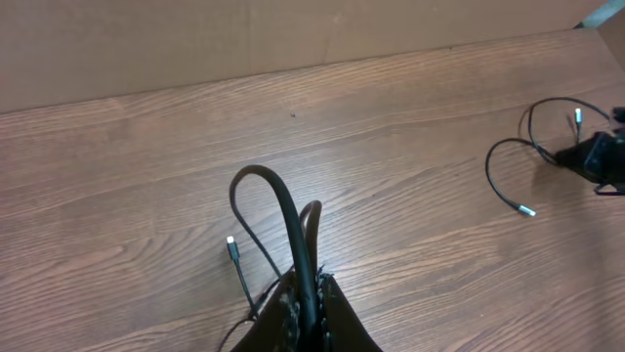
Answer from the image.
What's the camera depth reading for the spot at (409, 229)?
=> 54.9 cm
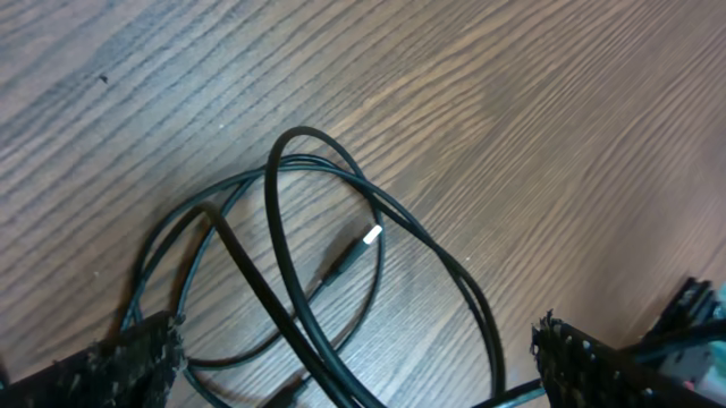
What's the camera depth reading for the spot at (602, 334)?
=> 36.1 cm
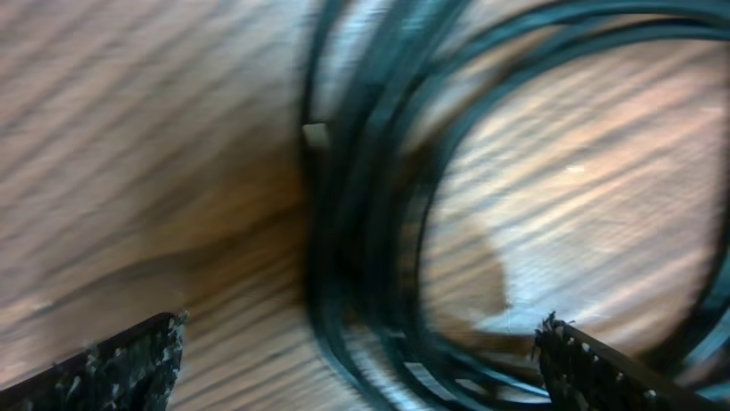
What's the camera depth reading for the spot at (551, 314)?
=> 11.1 cm
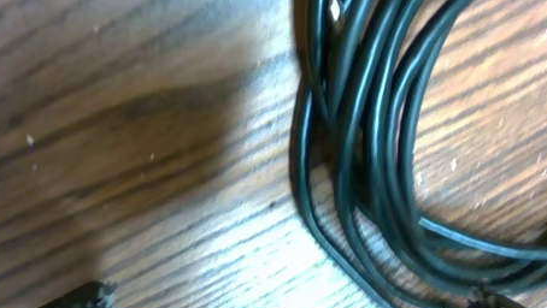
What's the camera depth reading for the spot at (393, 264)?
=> 12.7 cm
